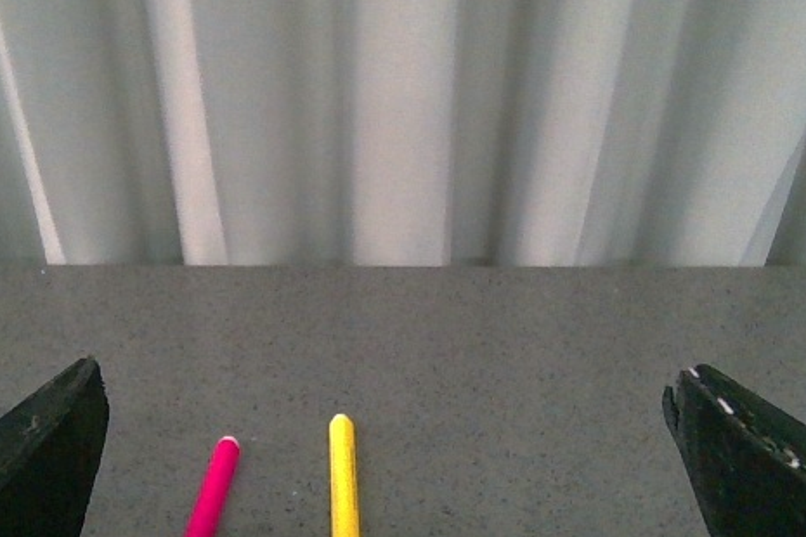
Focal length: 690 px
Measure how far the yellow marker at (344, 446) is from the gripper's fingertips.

~14.0 in

